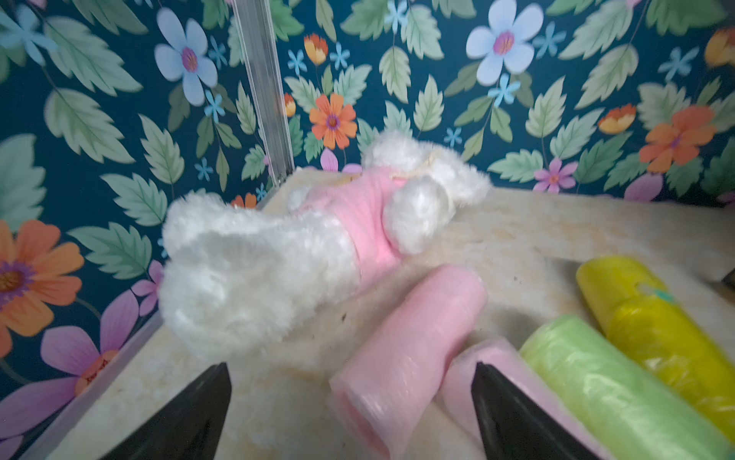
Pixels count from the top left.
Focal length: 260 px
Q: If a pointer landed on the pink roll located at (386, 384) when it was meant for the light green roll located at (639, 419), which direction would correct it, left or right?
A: right
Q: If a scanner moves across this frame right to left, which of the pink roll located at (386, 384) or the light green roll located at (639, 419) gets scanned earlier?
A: the light green roll
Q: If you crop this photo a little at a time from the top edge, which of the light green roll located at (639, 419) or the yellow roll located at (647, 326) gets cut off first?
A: the yellow roll
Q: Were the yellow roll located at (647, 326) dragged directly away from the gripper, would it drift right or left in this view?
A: right
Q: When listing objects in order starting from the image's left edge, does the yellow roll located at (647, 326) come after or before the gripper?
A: after
